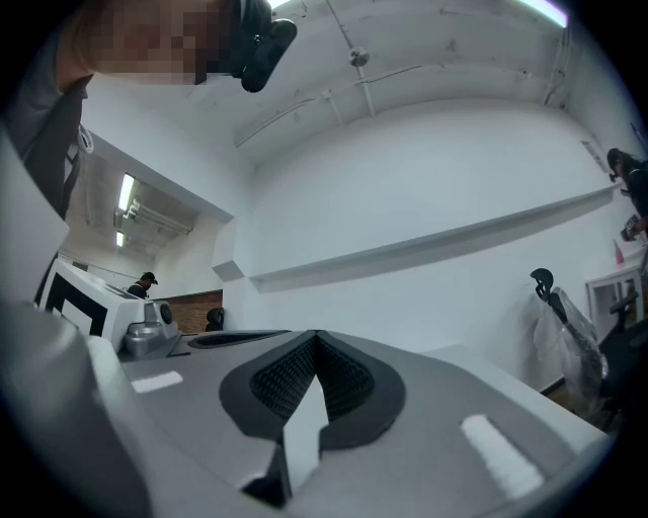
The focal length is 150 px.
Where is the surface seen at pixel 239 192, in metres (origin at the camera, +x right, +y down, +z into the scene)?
(-0.976, -0.749, 1.579)

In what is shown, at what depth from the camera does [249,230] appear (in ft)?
5.098

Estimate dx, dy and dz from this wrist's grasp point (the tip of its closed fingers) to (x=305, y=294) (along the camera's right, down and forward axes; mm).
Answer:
(-148, 279, 1190)

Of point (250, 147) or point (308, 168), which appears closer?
point (308, 168)

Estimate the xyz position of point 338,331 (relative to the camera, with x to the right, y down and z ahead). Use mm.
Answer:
(119, 573, 1100)

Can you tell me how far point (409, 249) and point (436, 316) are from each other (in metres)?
0.511

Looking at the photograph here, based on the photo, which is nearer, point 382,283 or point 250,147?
point 382,283

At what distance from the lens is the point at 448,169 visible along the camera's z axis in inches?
35.43

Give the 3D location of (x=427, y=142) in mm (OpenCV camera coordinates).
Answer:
(940, -1031, 1019)

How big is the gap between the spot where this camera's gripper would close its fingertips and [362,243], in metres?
0.987

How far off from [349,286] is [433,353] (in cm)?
75.0

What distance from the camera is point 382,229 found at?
1010 millimetres

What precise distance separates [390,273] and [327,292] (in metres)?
0.513

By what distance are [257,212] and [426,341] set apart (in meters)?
1.941

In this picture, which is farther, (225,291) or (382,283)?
(225,291)

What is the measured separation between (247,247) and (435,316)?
1735mm

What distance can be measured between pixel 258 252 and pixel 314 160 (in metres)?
1.129

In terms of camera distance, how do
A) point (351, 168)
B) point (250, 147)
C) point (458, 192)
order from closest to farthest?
point (458, 192) → point (351, 168) → point (250, 147)

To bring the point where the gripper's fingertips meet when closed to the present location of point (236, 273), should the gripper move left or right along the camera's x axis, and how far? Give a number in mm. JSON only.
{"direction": "left", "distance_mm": 853}

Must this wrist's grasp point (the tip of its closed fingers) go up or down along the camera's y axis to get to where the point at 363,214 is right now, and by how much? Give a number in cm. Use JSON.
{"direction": "up", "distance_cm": 36.4}

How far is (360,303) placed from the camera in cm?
109.4

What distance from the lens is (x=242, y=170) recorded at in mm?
1690

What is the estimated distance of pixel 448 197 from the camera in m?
0.862

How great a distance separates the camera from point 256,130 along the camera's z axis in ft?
4.751

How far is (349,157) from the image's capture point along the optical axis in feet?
4.271

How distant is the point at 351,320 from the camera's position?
1.086m

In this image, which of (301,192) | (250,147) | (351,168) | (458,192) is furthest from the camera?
(250,147)
